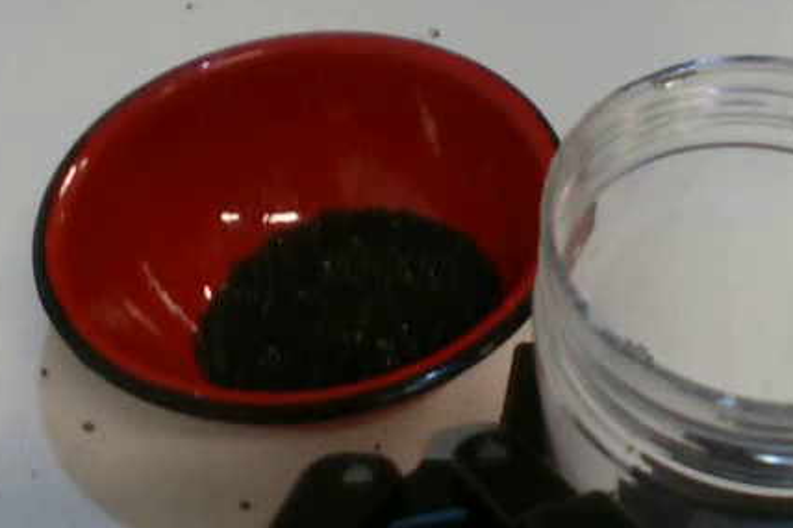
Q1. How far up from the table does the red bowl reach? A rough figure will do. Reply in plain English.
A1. The red bowl stands 6 cm high.

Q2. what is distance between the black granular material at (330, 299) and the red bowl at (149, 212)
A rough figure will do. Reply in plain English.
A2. Measured point to point, the black granular material at (330, 299) and the red bowl at (149, 212) are 6 cm apart.

